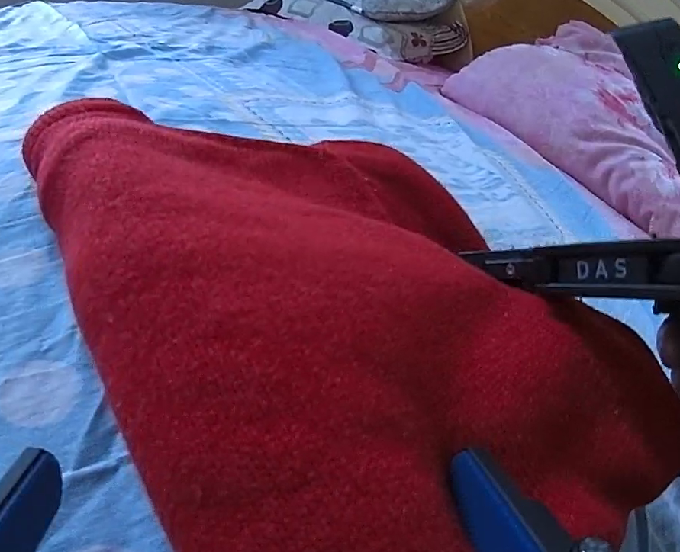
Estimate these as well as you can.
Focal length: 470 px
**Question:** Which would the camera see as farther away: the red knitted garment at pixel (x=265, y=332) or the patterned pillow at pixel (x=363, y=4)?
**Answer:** The patterned pillow.

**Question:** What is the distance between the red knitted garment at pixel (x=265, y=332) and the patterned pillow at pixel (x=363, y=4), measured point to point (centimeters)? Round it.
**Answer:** Roughly 120 cm.

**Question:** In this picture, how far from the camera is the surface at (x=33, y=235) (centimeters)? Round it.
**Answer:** Around 18 cm.

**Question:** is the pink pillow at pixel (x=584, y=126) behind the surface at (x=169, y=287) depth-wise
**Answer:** yes

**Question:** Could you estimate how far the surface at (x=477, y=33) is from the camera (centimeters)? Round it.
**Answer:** Depth: 113 cm.

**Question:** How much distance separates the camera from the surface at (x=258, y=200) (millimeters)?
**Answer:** Maybe 164 mm.

